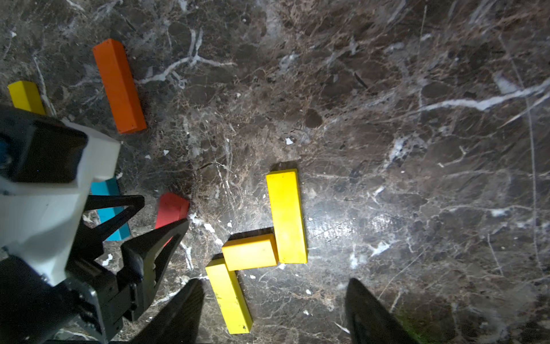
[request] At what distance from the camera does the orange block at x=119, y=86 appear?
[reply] 21.5 cm.
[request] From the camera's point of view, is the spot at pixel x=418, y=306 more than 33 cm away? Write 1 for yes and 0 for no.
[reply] 0
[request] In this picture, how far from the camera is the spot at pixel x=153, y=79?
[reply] Maybe 21.9 cm.
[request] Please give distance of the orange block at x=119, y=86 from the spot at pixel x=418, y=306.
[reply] Around 38.4 cm, point to point.
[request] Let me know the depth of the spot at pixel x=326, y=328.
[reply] Estimated at 22.3 cm.
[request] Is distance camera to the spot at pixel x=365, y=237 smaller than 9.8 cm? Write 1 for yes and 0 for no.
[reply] 0
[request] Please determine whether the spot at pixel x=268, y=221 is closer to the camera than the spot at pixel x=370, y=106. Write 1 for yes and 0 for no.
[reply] 0
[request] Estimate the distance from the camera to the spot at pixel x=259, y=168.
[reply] I'd say 20.6 cm.
